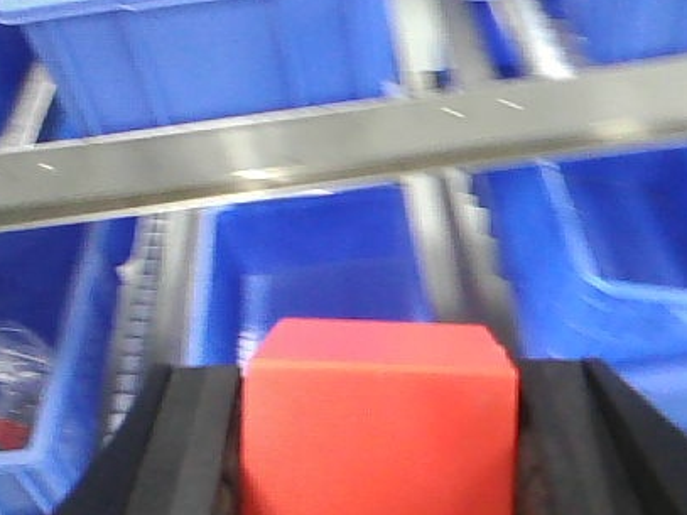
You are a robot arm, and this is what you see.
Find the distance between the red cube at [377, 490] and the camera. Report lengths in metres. Roughly 0.101 m.
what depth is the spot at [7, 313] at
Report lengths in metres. Roughly 1.570 m.
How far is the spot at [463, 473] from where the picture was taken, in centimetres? Roughly 10.1 cm.
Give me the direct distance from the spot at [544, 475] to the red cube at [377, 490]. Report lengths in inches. Roughly 0.8 in.
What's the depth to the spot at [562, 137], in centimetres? Roughly 84.8 cm.
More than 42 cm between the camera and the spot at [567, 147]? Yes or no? Yes.
